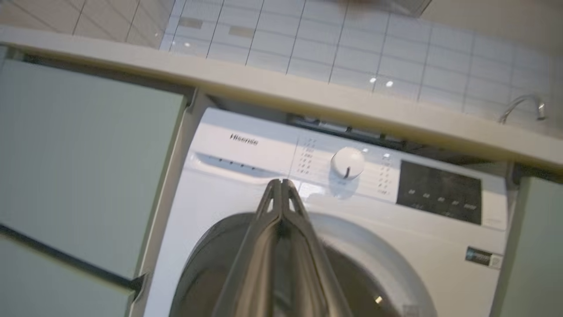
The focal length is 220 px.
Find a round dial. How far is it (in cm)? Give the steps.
Position in the image: (347, 162)
Edges: (337, 174), (360, 151)
Apparent size = √((360 − 337)² + (174 − 151)²) = 33 px
True size ≈ 5.5 cm
Distance = focal length × true size ÷ apparent size = 220 × 5.5 ÷ 33 = 36.7 cm
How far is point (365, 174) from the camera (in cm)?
36.4
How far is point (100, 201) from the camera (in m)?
0.396
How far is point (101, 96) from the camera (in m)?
0.407
